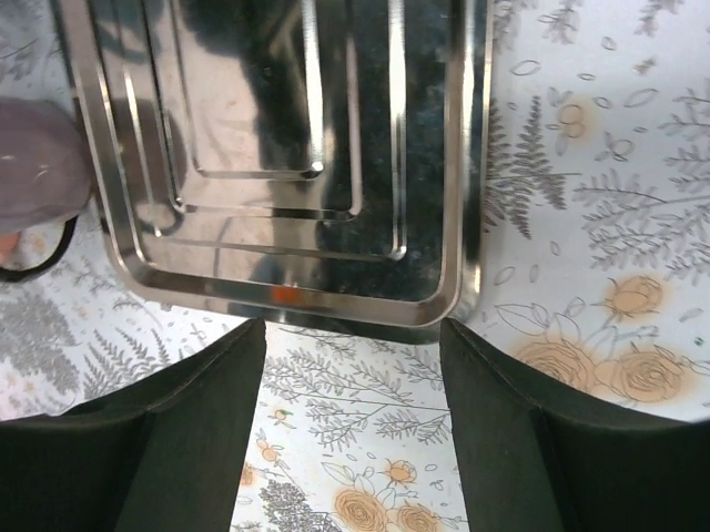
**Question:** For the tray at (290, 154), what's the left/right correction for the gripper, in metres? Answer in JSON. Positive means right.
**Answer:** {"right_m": -0.035}

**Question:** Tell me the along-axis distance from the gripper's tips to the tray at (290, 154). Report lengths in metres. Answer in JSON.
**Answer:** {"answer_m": 0.118}

